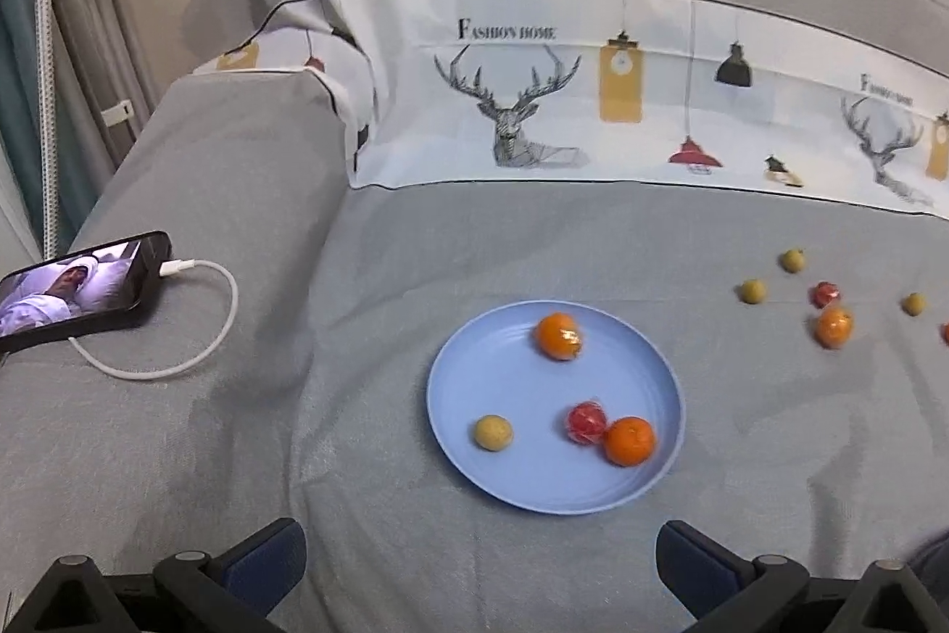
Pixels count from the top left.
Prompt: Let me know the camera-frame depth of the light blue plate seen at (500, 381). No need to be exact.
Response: 44 cm.

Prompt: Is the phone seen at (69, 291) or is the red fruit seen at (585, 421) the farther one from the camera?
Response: The red fruit.

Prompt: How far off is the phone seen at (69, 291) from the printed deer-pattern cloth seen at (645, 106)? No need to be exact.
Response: 71 cm.

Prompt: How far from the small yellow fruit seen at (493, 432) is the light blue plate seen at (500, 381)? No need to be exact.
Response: 6 cm.

